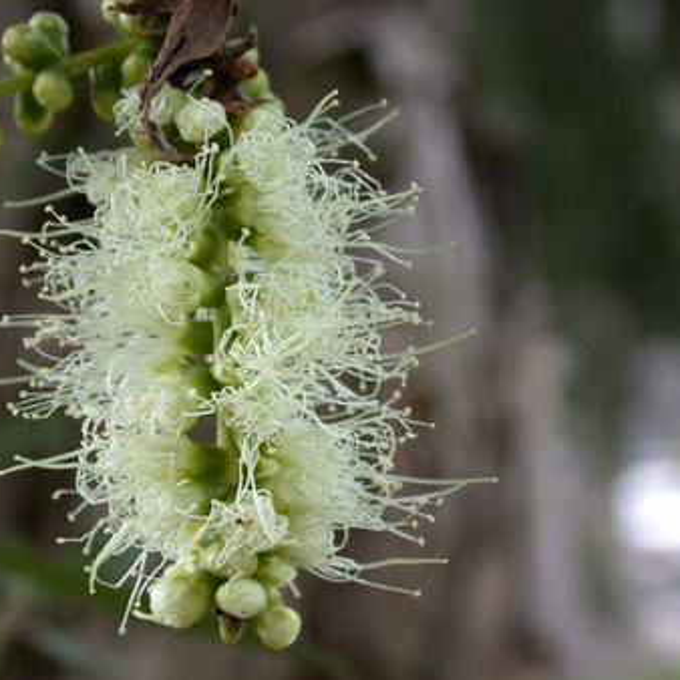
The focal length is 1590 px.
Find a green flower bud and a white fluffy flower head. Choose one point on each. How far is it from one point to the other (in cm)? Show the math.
Green flower bud: pixel (182, 598), depth ≈ 13.2 cm
White fluffy flower head: pixel (228, 359), depth ≈ 13.8 cm
Gap in the image plane ≈ 2.0 cm
Depth gap = 13.8 − 13.2 = 0.6 cm
Straight-line distance = √(gap in the image plane² + depth gap²) = √(2.0² + 0.6²) = 2.1 cm
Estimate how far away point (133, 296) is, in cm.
14.5
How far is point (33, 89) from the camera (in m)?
0.138
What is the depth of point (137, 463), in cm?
14.3
